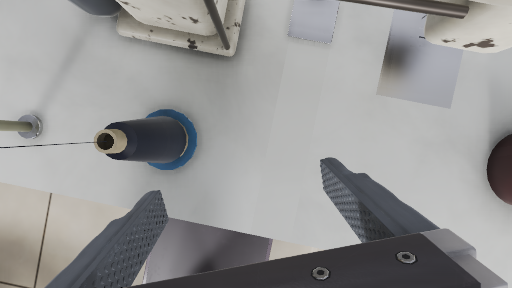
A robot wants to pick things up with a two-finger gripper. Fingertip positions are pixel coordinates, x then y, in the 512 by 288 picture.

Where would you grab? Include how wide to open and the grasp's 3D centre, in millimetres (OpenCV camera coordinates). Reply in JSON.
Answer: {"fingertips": [[131, 110], [133, 171]], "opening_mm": 58, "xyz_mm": [-117, -3, 248]}

